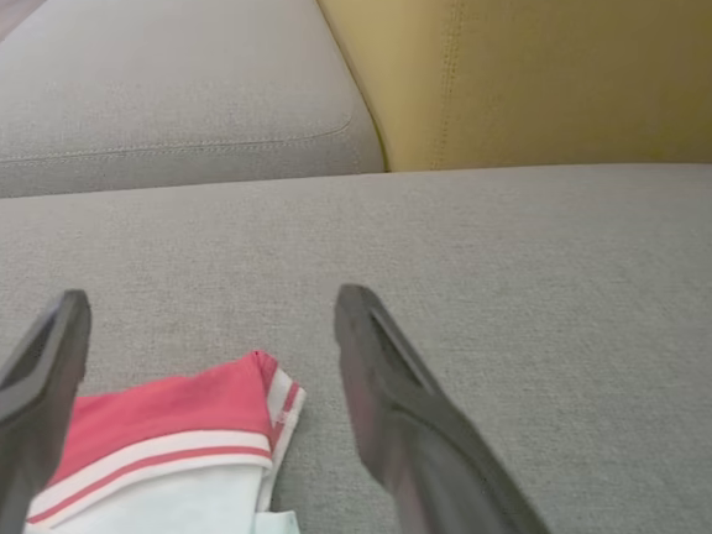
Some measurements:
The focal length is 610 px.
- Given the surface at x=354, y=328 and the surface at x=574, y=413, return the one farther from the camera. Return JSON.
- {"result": "surface at x=574, y=413"}
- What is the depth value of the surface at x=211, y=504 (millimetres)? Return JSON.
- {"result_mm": 207}
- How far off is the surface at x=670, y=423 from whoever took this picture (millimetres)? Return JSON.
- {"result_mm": 288}
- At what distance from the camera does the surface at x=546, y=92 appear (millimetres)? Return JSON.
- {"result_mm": 568}
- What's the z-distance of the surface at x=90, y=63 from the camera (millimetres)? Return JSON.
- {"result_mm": 709}
